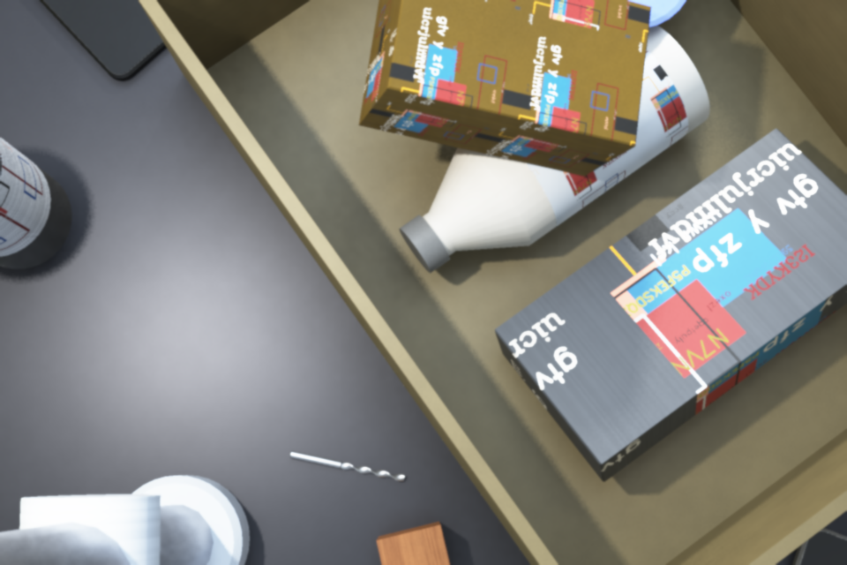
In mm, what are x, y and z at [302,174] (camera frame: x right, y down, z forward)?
(-71, -63, 677)

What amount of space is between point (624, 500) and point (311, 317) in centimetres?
20.6

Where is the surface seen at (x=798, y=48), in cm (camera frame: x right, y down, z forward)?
(21.3, -13.3, 65.9)

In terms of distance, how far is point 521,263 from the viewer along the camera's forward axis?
2.198 ft

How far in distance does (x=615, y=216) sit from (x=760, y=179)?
0.085m

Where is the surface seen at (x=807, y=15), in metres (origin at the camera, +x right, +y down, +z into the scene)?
(0.209, -0.145, 0.629)

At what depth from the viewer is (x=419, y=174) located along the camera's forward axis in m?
0.678

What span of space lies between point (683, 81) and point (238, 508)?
334mm

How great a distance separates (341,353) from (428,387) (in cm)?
13.2

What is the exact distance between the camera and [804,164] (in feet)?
2.082

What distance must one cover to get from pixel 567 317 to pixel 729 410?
0.115 m

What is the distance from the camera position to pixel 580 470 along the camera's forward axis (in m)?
0.652

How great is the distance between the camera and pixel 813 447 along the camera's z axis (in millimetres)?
654

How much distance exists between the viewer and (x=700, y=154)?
68.0cm

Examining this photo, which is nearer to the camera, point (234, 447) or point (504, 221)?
point (504, 221)

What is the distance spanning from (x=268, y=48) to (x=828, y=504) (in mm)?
400

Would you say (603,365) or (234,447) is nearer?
(603,365)

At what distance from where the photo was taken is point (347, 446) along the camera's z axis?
65.6cm

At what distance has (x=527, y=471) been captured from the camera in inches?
25.66

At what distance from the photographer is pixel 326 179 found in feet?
2.221

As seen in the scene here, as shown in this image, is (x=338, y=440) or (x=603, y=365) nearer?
(x=603, y=365)
